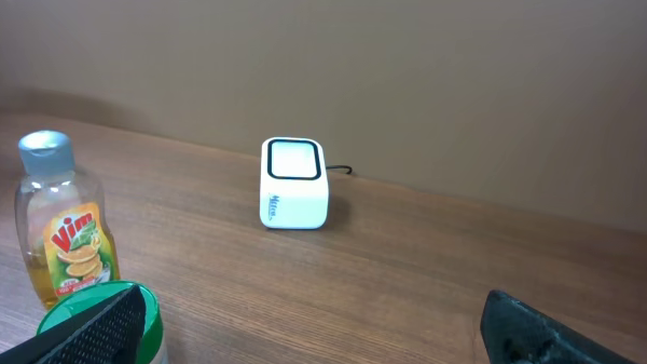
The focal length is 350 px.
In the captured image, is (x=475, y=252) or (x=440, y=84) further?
(x=440, y=84)

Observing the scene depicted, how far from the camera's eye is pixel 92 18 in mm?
659

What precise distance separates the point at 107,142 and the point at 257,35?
370 millimetres

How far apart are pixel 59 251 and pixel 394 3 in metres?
0.511

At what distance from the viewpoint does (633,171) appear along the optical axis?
0.531m

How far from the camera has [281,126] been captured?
2.136ft

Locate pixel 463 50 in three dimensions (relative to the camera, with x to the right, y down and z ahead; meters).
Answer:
(0.207, -0.195, 0.520)

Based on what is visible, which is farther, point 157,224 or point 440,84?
point 440,84

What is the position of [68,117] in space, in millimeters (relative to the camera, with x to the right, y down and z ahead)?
(-587, -149, 780)

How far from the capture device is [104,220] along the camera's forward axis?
297 mm

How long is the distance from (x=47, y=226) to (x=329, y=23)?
1.526 feet

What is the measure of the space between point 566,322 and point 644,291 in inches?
5.95

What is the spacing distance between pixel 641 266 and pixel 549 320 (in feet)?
1.852

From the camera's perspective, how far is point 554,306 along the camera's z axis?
0.390 m

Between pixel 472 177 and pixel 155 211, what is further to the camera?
pixel 472 177

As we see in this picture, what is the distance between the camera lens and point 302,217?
463 mm

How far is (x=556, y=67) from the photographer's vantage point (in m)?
0.498

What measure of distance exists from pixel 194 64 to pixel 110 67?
7.92 inches

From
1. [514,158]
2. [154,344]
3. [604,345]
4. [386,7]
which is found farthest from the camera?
[514,158]

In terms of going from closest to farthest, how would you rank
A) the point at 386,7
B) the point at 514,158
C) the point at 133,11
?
the point at 386,7
the point at 514,158
the point at 133,11

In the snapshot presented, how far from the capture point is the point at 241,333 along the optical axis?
31.2 cm

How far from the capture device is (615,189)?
1.799 ft

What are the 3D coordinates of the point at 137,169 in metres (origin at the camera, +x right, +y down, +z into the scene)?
(-0.317, -0.022, 0.584)
